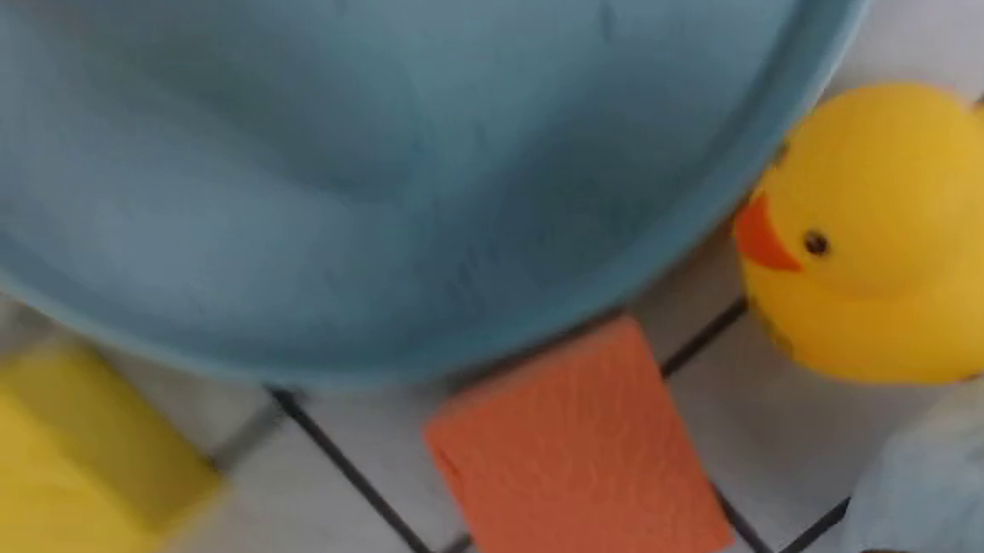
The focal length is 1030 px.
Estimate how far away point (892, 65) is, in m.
0.191
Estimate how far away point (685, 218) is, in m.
0.169
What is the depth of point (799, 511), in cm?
20.3
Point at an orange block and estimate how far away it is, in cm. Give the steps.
Location: (581, 465)
Endpoints: (466, 524), (683, 425)
Size in pixels = √((683 − 466)² + (524 − 425)²) = 239 px
Real size ≈ 3.8 cm
Depth = focal length × real size / size in pixels = 1030 × 3.8 / 239 = 16.4 cm
